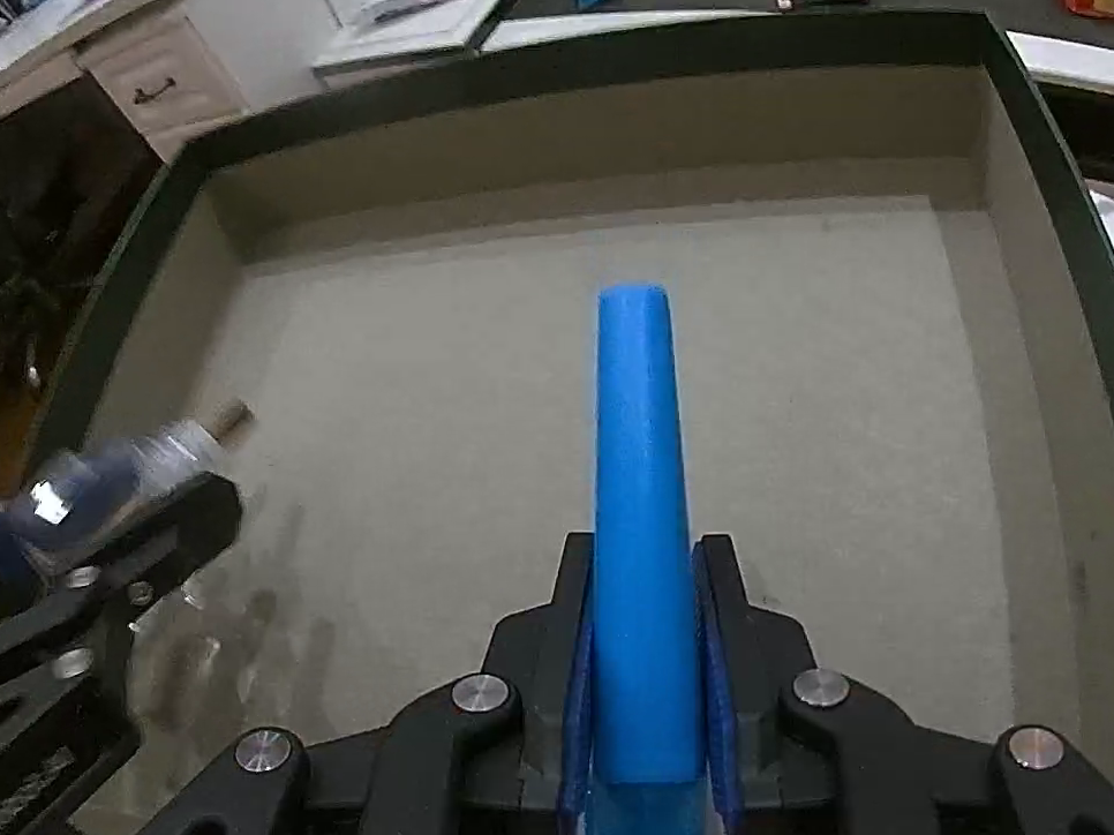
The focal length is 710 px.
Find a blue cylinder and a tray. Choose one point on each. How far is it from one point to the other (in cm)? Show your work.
Blue cylinder: pixel (640, 513), depth ≈ 10.3 cm
Tray: pixel (1052, 153), depth ≈ 13.4 cm
Gap across the image ≈ 11.6 cm
Depth gap = 13.4 - 10.3 = 3.1 cm
Straight-line distance = sqrt(gap across the image^2 + depth gap^2) = sqrt(11.6^2 + 3.1^2) = 12.0 cm
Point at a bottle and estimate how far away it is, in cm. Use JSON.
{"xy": [115, 473], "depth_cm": 13.7}
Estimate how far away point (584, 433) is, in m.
0.181
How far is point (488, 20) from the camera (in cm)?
91.2
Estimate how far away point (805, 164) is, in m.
0.209
